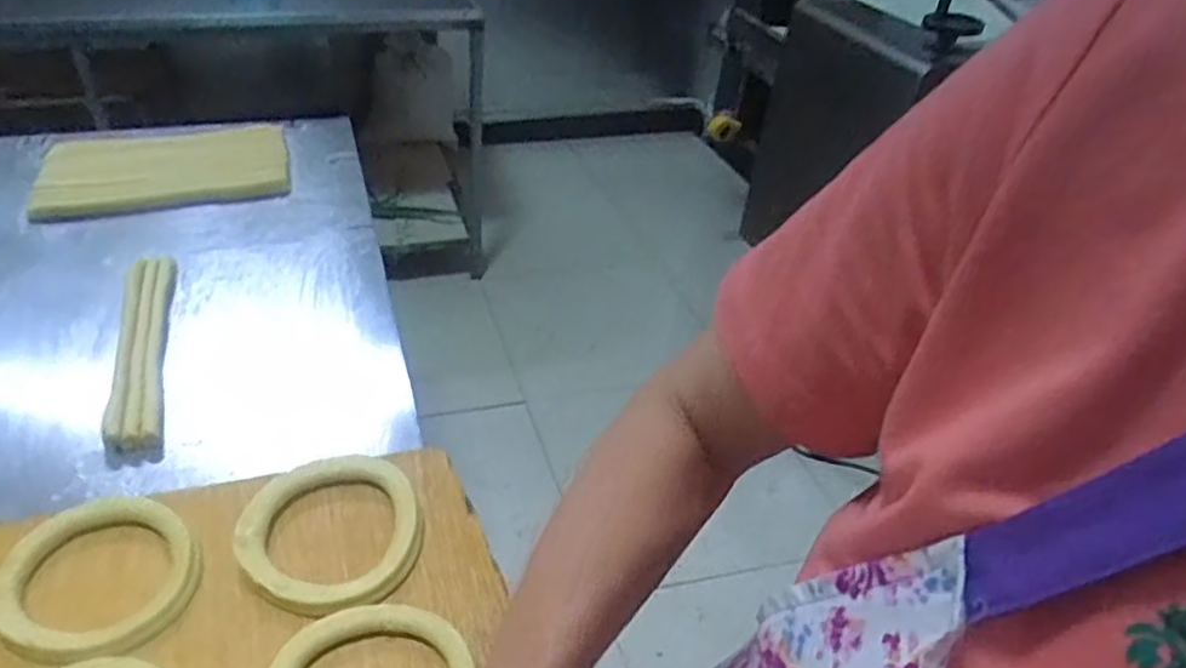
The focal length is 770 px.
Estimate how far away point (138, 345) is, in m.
0.829
